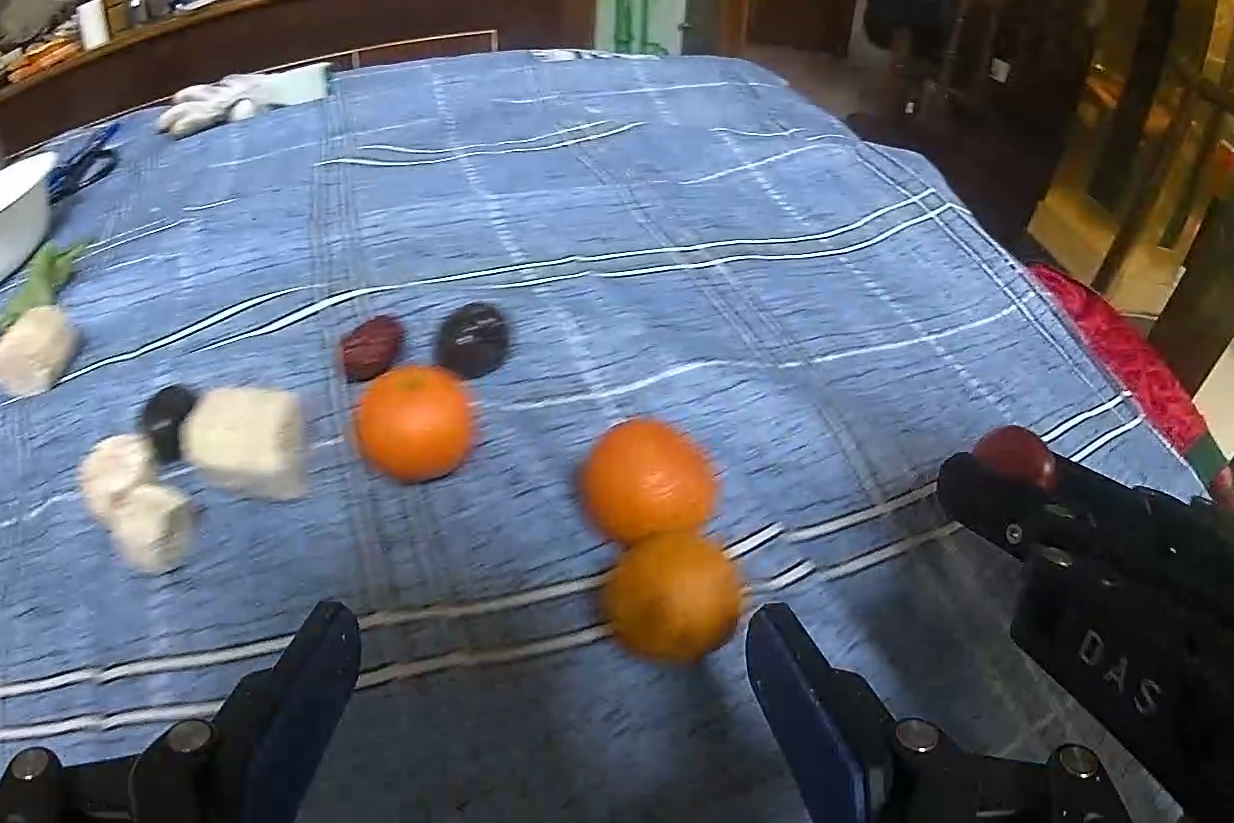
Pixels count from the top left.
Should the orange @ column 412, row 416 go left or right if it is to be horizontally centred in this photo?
right
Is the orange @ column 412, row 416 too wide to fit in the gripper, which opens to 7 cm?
nope
